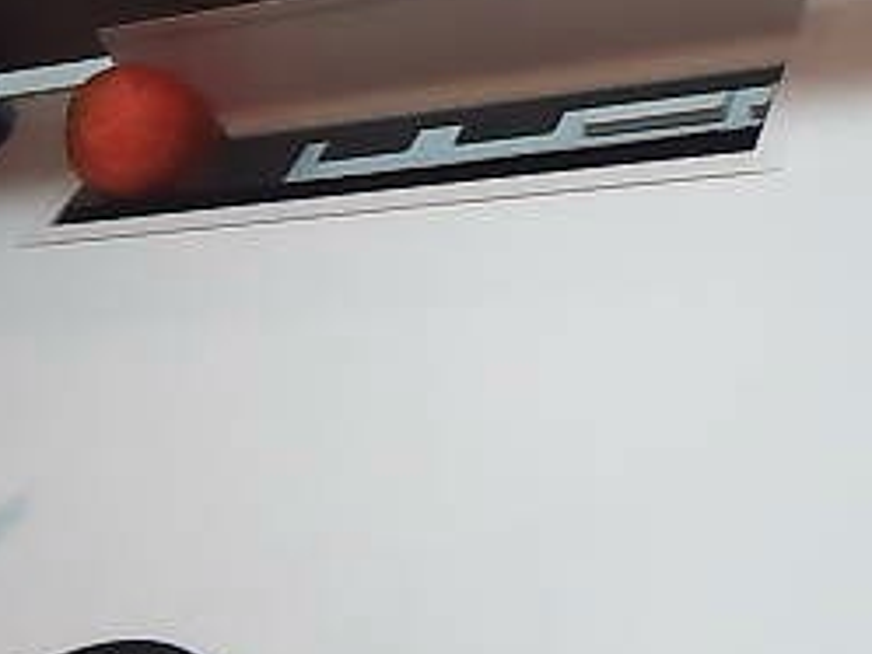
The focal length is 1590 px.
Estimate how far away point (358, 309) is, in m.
0.644
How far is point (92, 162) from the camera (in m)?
0.777
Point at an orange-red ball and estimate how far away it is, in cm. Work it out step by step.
Location: (138, 124)
Endpoints: (68, 132), (218, 132)
Size in pixels = 218 - 68 = 150 px
Actual size ~ 7.2 cm
Distance = focal length * actual size / size in pixels = 1590 * 7.2 / 150 = 76.3 cm
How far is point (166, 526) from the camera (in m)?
0.573
